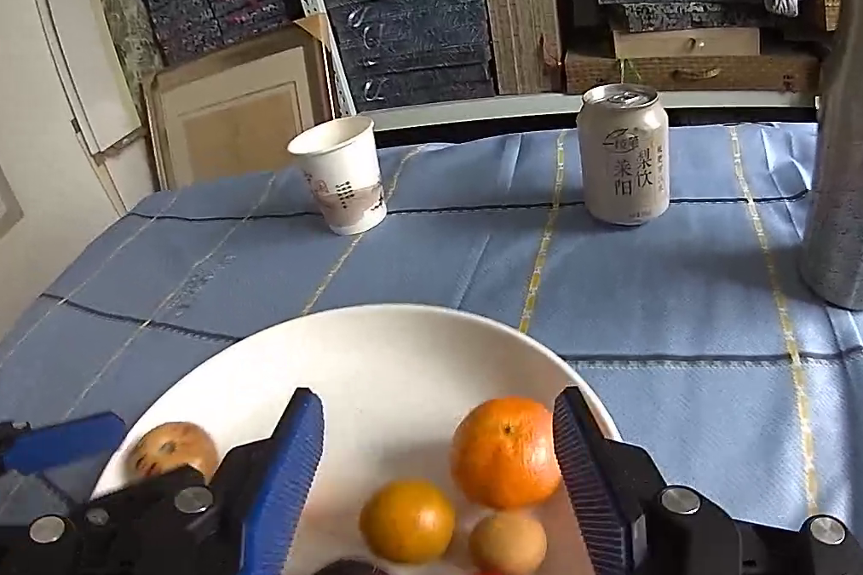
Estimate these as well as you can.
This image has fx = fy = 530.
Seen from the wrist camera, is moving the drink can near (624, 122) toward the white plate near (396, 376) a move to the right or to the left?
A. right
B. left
B
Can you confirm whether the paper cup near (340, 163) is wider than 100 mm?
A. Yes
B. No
B
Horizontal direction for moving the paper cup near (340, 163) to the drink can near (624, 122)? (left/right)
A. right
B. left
A
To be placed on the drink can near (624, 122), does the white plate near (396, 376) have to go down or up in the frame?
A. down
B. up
B
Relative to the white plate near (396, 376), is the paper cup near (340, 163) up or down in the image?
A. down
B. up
B
